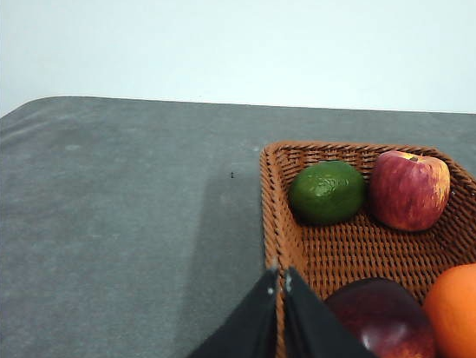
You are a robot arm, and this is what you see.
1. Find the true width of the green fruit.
7.0 centimetres.
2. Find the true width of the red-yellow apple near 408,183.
6.8 centimetres.
